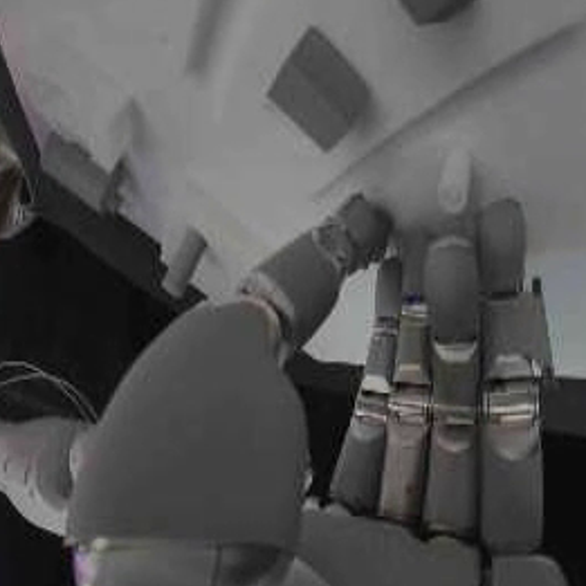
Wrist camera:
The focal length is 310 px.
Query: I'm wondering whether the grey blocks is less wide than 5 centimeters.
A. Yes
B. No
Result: A
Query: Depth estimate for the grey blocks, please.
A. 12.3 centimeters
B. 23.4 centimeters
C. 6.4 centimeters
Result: C
